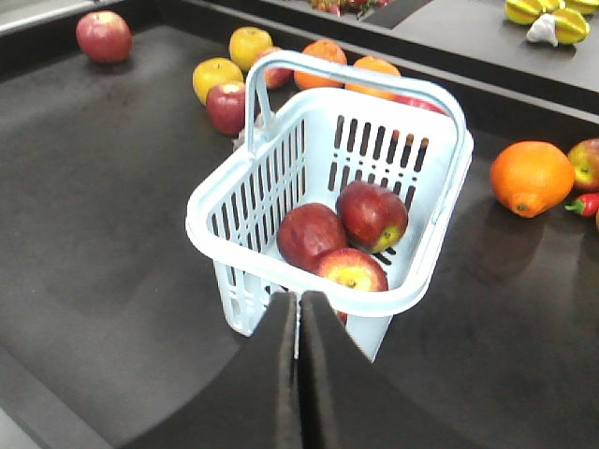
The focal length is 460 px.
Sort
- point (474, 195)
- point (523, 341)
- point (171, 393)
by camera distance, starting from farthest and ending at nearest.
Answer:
point (474, 195), point (523, 341), point (171, 393)

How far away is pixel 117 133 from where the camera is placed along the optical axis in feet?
2.36

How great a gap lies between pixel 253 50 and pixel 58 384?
642 millimetres

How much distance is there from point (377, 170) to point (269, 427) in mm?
498

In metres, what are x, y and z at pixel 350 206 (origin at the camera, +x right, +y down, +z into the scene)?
(0.051, 0.001, 0.518)

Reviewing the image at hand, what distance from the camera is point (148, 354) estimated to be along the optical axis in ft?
1.44

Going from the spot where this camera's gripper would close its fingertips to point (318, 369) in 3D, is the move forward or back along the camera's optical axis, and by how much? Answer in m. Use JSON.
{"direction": "back", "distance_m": 0.040}

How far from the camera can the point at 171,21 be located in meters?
1.05

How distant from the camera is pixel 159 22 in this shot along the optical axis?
41.82 inches

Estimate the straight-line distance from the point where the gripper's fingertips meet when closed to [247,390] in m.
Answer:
0.05

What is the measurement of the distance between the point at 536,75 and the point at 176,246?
0.64 meters

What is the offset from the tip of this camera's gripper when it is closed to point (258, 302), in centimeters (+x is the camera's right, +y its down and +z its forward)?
(-3.9, 5.2, 26.8)

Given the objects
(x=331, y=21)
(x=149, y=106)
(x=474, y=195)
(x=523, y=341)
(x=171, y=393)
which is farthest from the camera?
(x=331, y=21)

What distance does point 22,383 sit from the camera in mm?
343

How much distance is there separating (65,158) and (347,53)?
1.610ft

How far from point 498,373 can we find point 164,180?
1.534ft

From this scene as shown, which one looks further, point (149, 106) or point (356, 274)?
point (149, 106)

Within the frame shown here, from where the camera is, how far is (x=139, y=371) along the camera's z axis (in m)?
0.42

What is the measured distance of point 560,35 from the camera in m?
1.03

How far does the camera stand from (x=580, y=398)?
16.80 inches

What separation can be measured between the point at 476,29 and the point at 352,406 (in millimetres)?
1189

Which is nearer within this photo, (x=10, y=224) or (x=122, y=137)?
(x=10, y=224)

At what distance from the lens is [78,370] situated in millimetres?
421

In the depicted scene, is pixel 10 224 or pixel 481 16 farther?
pixel 481 16

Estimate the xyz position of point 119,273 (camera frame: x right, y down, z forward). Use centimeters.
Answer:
(-20.5, 7.5, 51.0)

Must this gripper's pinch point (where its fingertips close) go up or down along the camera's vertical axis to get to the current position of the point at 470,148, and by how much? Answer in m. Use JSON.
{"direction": "up", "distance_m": 0.084}

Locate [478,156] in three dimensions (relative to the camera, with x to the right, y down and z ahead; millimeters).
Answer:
(264, -75, 714)
